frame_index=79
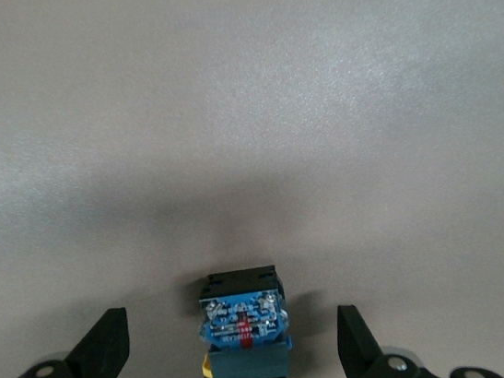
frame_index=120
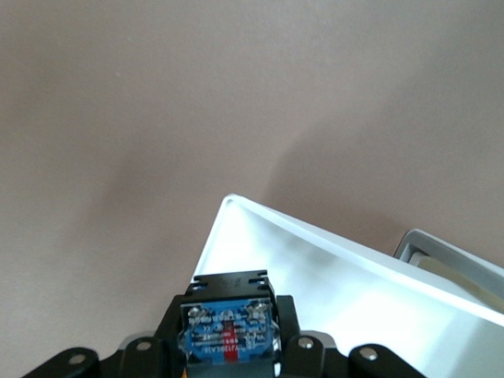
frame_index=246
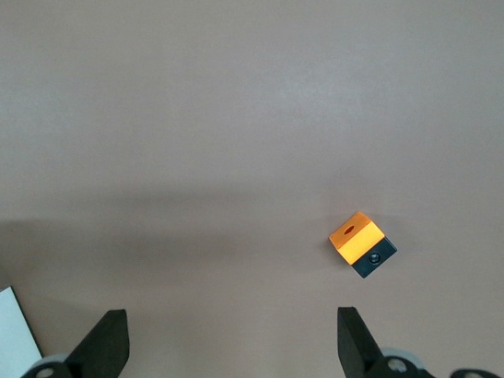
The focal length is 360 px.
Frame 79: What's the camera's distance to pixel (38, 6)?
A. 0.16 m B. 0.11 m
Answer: A
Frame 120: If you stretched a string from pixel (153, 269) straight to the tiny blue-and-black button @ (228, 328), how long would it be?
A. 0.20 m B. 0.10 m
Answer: A
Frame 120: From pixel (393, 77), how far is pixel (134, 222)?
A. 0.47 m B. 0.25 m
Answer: B
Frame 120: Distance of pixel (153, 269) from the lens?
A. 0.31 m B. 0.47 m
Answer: A
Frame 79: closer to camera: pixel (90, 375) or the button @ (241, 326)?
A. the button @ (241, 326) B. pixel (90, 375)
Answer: B
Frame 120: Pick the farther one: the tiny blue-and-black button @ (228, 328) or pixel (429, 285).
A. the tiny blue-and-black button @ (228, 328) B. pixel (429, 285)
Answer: B
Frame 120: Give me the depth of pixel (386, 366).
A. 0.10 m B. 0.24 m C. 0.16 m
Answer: A
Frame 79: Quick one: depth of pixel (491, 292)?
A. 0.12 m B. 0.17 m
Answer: B
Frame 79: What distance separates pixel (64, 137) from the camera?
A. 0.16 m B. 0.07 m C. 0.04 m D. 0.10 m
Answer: A
